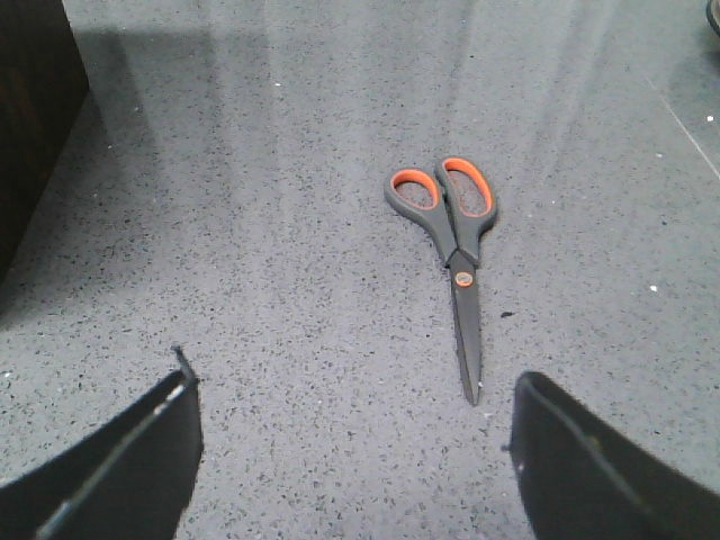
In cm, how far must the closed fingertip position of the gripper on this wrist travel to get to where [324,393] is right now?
18.5

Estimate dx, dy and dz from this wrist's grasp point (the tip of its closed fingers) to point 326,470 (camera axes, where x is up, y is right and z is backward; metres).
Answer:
(-0.072, -0.019, -0.153)

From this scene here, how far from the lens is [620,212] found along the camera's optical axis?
40.3 centimetres

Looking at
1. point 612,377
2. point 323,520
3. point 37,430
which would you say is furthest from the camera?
point 612,377

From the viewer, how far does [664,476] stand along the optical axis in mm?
78

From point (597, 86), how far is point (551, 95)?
0.05m

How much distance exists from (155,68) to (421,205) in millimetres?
284

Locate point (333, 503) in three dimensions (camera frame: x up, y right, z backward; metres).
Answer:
(-0.115, -0.014, -0.260)

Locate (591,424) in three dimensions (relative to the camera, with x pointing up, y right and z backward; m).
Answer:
(-0.027, 0.037, -0.092)

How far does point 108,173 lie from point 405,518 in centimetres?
31.0

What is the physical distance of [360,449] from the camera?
0.28m

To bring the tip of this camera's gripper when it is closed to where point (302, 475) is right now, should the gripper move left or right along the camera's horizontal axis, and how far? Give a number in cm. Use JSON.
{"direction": "left", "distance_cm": 3.1}

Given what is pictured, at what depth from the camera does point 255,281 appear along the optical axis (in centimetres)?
34.4

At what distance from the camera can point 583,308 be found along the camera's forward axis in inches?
13.49

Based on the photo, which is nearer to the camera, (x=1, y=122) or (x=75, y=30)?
(x=1, y=122)

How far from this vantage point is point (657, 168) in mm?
439

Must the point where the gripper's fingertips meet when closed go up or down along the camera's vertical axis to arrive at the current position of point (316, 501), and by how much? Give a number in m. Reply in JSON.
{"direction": "down", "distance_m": 0.082}

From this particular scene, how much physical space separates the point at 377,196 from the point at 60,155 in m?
0.24

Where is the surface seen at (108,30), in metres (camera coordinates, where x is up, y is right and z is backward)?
(0.220, -0.247, -0.537)

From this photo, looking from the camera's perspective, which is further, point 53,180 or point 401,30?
point 401,30

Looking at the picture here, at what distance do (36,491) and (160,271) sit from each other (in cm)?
28.9

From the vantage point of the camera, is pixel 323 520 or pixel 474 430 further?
pixel 474 430

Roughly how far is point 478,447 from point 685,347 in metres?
0.15

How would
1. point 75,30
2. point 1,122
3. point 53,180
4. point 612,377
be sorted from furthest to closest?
point 75,30
point 53,180
point 1,122
point 612,377

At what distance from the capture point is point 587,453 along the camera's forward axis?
8.4 centimetres

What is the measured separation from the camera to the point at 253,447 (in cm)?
27.6

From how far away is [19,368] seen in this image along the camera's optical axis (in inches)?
11.73
